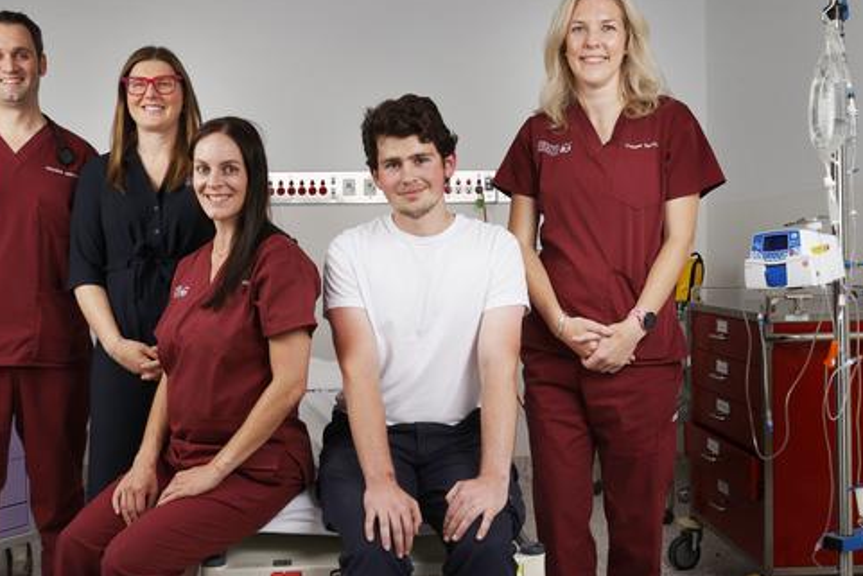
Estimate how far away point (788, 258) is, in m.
1.817
